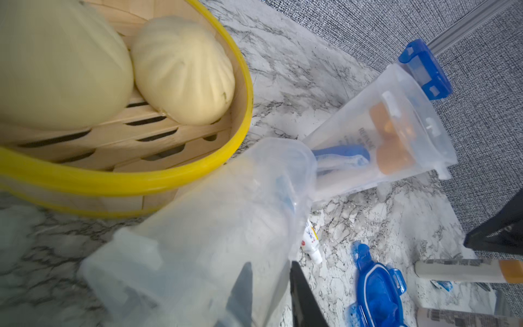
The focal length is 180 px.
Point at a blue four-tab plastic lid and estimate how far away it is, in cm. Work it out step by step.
Location: (416, 57)
Opposite edges: (407, 45), (443, 97)
Apparent size = sqrt((443 - 407)**2 + (97 - 45)**2) = 63 px
Actual size ~ 8.3 cm
Distance from the camera = focal length * actual size / apparent size = 180 * 8.3 / 63 = 23.7 cm
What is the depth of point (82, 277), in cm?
10.4
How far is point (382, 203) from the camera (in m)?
0.328
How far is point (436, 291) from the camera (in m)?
0.329
